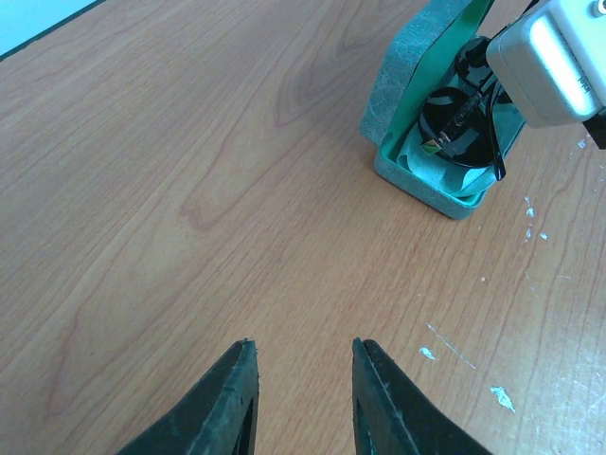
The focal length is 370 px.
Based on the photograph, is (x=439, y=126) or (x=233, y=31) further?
(x=233, y=31)

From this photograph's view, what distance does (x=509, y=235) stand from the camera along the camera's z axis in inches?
8.51

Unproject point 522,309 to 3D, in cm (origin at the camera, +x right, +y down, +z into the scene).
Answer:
(11.7, 4.3, 19.4)

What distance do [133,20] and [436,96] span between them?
9.67 inches

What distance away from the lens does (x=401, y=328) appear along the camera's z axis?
0.607 ft

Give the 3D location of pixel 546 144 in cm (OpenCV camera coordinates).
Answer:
(17.2, -5.8, 25.5)

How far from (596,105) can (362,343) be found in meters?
0.113

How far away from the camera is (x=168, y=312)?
182 millimetres

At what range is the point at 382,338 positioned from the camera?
0.182 metres

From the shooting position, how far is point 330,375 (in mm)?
172

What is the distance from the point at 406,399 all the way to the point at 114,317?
0.159 metres

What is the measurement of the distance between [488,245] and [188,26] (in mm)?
276

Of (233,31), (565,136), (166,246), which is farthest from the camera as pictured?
(233,31)

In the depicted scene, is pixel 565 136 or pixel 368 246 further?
pixel 565 136

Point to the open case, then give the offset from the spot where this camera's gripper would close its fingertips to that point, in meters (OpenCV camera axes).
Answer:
(421, 194), offset (0.070, -0.055, 0.123)

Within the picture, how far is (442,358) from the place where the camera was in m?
0.179

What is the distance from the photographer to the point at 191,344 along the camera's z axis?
0.175m

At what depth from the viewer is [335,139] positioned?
0.805 ft
